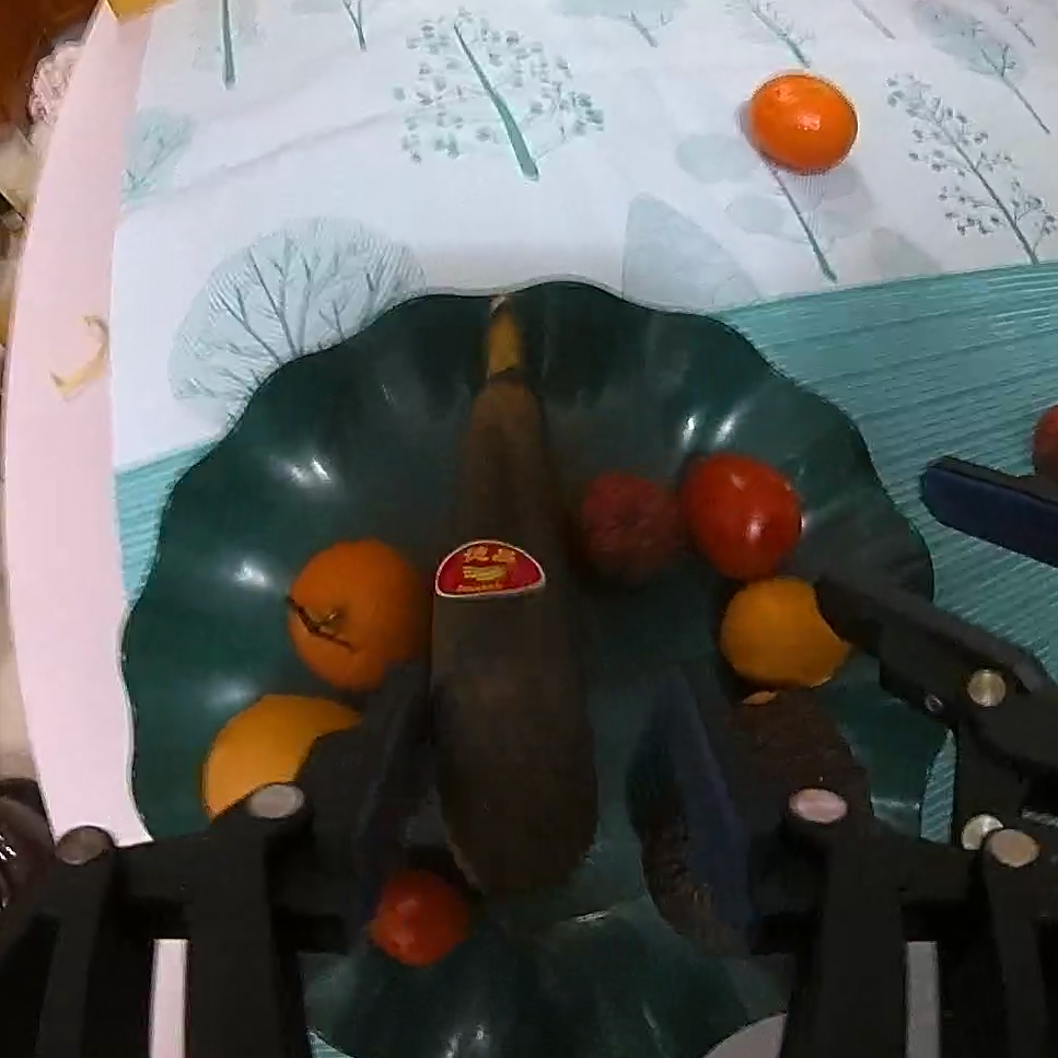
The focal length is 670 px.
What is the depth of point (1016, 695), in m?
0.089
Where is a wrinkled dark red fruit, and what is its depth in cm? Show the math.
Location: (630, 525)
Edge pixels: (618, 472), (642, 580)
Apparent span = sqrt((642 - 618)**2 + (580 - 472)**2) = 111 px
True span ~ 2.9 cm
Distance = focal length * true span / apparent span = 670 * 2.9 / 111 = 17.5 cm
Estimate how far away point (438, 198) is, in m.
0.236
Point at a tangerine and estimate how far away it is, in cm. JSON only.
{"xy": [355, 608], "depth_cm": 16.1}
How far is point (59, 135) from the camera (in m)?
0.257
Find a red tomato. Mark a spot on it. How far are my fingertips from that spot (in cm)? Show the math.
Where the fingertips would meet: pixel (537, 683), depth ~ 13.1 cm
Red tomato: pixel (745, 516), depth ~ 17.6 cm
Forward = object depth - fingertip depth = 17.6 - 13.1 = 4.5 cm
Right of the fingertips ~ 5.6 cm
Down from the fingertips ~ -3.2 cm
Straight-line distance = sqrt(forward**2 + right**2 + down**2) = sqrt(4.5**2 + 5.6**2 + (-3.2)**2) = 7.9 cm
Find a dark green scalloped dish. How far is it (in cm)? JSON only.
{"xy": [280, 445], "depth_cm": 18.9}
